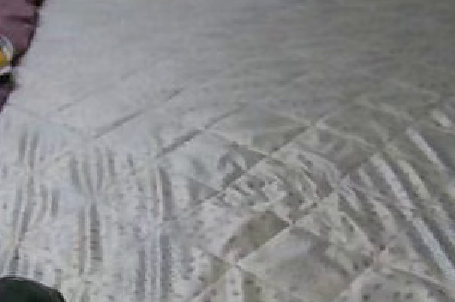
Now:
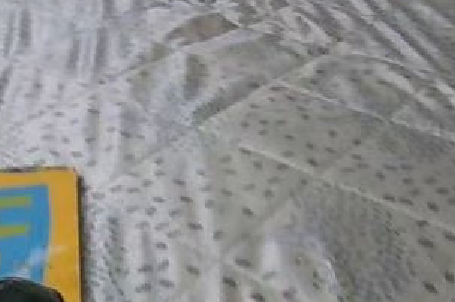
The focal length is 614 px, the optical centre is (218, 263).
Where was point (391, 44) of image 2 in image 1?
[430, 254]
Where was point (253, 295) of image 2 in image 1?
out of view
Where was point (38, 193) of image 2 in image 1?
out of view
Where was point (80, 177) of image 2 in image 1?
out of view
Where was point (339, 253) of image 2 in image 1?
out of view
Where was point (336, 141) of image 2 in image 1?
out of view
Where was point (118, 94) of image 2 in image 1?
out of view
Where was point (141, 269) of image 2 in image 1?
out of view
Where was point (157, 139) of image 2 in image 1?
out of view
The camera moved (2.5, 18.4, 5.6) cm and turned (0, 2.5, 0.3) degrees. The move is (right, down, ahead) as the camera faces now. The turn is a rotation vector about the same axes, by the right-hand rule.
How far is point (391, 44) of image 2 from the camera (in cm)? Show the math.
In image 1: (430, 254)
Lens distortion: small
Corrected for the turn = (430, 254) rotated by (0, -2.5, -0.3) degrees = (400, 253)
Parallax in y = 253 - 44 = 209 px
Pixels from centre = 253 - 263 = -10 px
Depth = (focal length * move down - pixels from centre * move ahead) / parallax = (614 * 18.4 - (-10) * 5.6) / 209 = (11297.6 - (-56)) / 209 = 11353.6 / 209 = 54.3 cm
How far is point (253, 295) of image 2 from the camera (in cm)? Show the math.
In image 1: out of view, so can't triangulate
Estimated depth ~ 30.4 cm
